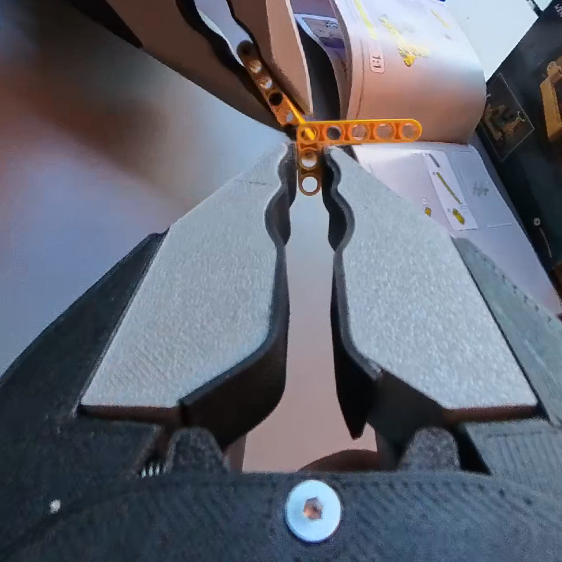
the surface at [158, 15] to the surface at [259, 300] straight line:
0.136 m
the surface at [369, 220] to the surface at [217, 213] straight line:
0.034 m
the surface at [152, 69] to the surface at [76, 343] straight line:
0.194 m
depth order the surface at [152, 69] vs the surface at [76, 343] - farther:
the surface at [152, 69]
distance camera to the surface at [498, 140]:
0.291 m
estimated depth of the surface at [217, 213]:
0.102 m
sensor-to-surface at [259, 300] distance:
0.083 m
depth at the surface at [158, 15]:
0.162 m
